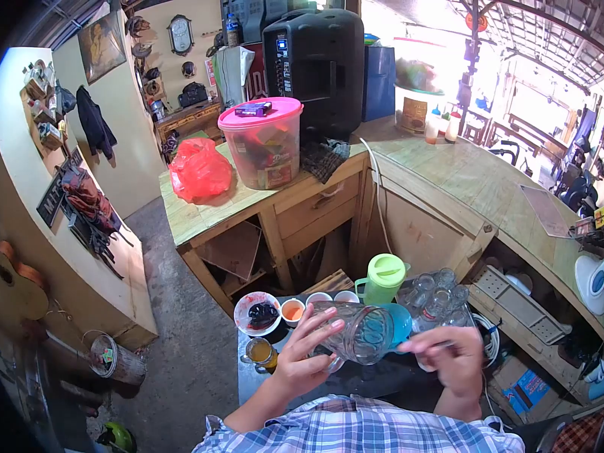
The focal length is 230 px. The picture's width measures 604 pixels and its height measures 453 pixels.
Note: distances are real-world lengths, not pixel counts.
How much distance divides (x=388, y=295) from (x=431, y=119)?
0.810 m

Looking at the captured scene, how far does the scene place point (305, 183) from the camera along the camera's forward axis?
78.8 centimetres

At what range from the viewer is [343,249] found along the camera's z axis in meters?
1.399

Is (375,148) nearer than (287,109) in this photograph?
No

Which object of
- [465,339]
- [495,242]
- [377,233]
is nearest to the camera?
[465,339]

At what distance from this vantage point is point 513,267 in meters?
0.687

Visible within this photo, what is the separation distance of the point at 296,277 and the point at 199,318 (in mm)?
973

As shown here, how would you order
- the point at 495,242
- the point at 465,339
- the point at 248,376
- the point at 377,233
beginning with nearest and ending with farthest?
the point at 465,339
the point at 248,376
the point at 495,242
the point at 377,233

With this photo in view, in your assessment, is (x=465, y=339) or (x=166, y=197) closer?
(x=465, y=339)

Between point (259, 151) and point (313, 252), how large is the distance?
63.6 cm

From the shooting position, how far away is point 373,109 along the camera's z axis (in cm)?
111.4

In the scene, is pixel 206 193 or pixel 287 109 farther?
pixel 206 193

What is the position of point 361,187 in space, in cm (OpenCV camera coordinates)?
(26.6, -17.6, 101.5)

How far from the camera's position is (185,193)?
717 mm

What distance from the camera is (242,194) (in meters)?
0.741

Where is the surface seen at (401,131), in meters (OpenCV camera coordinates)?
(0.485, -0.471, 1.002)

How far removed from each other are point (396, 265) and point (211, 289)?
2.031ft

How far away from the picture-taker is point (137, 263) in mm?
1847

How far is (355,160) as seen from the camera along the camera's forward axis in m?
0.875

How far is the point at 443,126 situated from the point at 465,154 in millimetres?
170

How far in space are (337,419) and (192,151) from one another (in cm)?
91.3

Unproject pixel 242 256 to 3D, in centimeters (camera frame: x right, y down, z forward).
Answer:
(-22.9, 11.5, 86.8)

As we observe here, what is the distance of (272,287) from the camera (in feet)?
3.380
